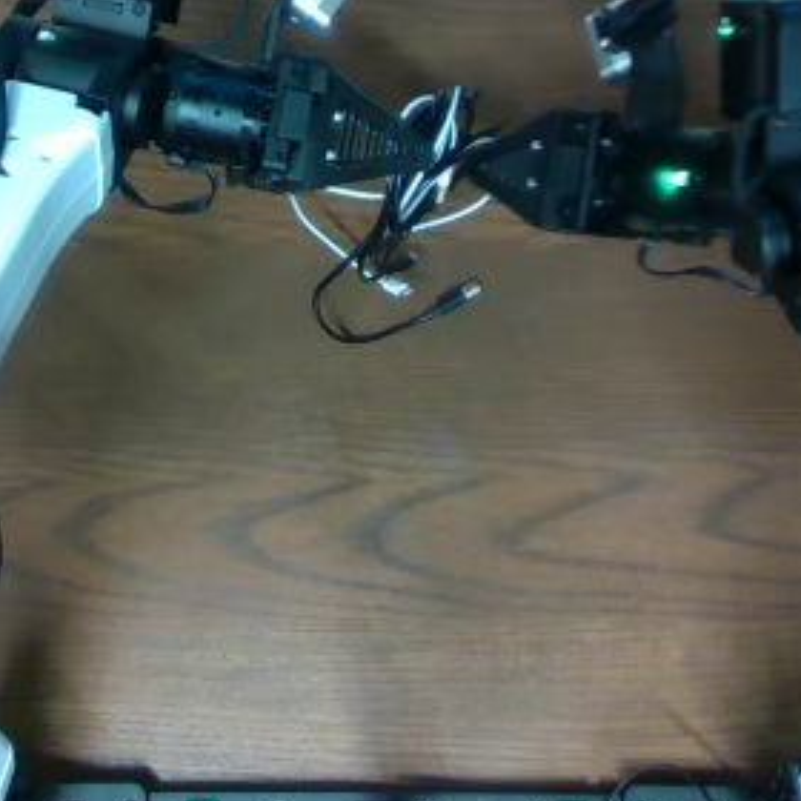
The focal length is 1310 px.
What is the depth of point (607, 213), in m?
0.704
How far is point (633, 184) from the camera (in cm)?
69.5
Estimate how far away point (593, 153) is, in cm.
68.6
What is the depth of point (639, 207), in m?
0.697
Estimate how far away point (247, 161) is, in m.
0.707
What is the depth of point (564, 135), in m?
0.707
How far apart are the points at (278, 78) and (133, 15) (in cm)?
8.0
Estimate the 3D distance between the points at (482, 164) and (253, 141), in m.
0.152
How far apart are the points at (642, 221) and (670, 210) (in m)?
0.022
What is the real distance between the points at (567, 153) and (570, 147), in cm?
0.4
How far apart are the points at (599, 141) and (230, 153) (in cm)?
19.5
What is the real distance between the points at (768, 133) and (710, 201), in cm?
6.9
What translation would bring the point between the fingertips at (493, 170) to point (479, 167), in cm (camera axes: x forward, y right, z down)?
-2.2, -1.2, 0.1
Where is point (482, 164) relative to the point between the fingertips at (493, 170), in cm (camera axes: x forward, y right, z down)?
-2.4, -1.1, -0.1
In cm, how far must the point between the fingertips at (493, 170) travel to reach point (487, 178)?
3.1
